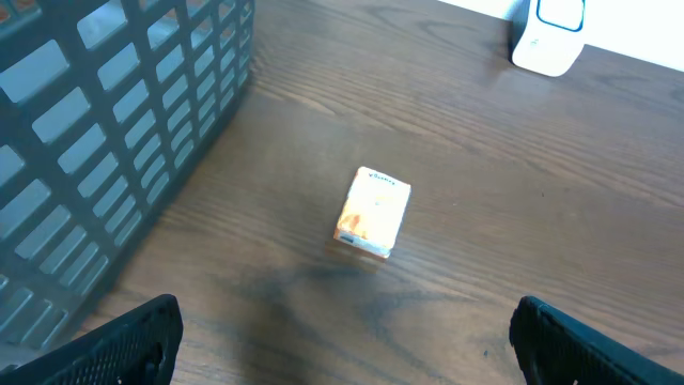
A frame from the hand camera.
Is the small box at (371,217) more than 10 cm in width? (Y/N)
N
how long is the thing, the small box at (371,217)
8 cm
